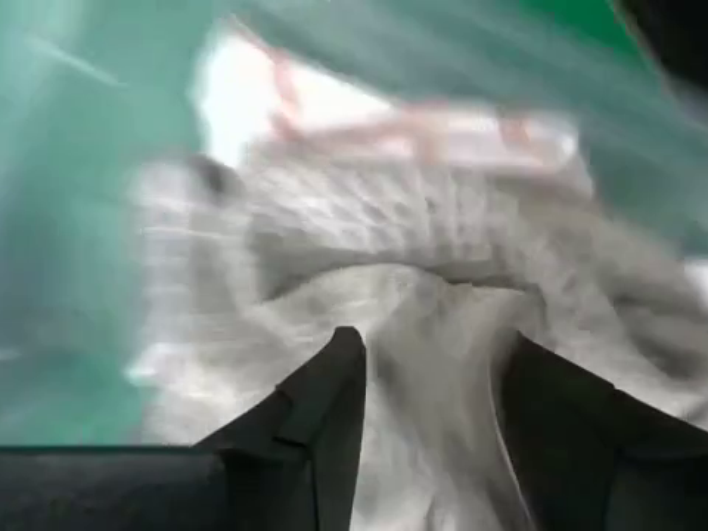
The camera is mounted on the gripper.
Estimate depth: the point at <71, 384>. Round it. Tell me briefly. About 11 in.
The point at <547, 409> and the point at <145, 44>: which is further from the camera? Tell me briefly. Probably the point at <145, 44>.
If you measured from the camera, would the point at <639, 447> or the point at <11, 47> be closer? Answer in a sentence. The point at <639, 447> is in front.
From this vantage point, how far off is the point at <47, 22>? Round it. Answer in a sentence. The depth is 10 in.
